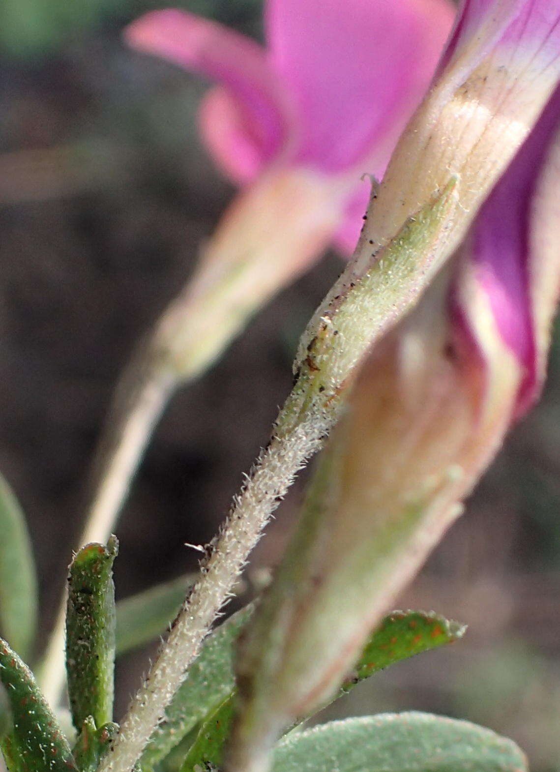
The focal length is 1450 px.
Query: What depth does the camera see the pink flower petal at (236,77) at?
Result: Around 0.070m.
